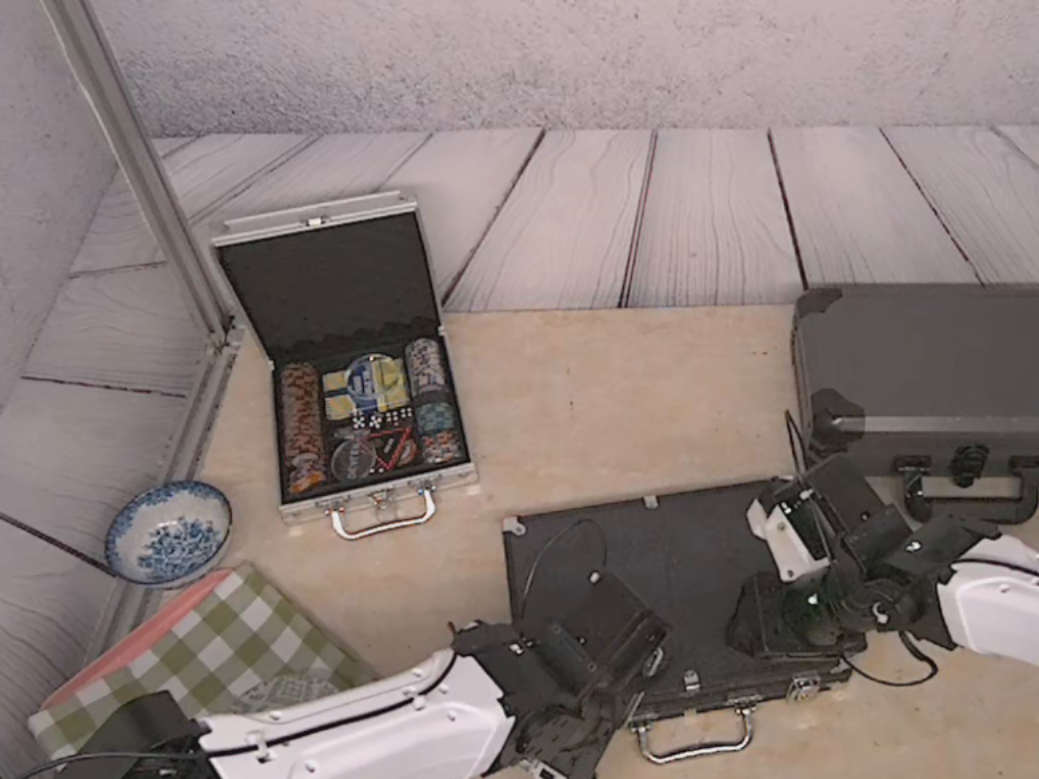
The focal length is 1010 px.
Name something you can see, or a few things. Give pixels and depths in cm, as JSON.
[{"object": "large dark grey poker case", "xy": [972, 395], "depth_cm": 102.6}, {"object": "small silver poker case", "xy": [370, 432], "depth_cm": 110.1}, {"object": "blue white ceramic bowl", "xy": [170, 532], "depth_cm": 101.8}]
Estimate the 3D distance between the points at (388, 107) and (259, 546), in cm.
47.4
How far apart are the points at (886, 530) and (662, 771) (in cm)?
32.3
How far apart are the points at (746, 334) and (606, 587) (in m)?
0.592
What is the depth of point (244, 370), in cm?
119.3
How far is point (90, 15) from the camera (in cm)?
96.3
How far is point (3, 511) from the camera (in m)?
0.861
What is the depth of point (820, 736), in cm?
89.7
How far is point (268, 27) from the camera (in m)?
0.984
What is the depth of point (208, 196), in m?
1.138
